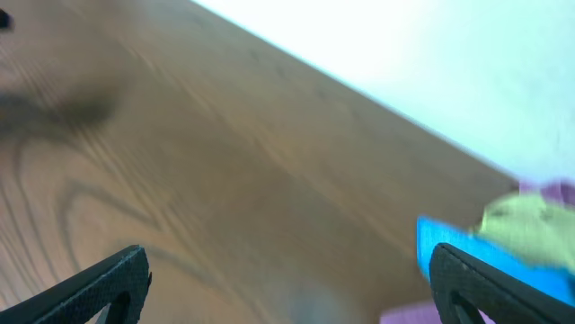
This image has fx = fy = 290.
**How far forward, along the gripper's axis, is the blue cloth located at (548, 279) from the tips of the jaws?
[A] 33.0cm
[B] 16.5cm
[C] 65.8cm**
[B] 16.5cm

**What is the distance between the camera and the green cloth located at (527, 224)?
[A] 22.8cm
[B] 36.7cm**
[B] 36.7cm

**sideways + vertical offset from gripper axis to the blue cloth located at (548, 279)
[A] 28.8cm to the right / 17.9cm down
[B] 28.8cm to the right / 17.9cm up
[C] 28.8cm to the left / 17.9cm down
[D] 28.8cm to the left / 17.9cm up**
[A] 28.8cm to the right / 17.9cm down

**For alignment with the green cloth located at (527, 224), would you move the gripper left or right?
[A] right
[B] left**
[A] right

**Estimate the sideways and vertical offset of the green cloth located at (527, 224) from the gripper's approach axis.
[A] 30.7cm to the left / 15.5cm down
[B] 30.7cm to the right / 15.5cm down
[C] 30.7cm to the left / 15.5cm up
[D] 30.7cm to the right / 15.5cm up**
[B] 30.7cm to the right / 15.5cm down

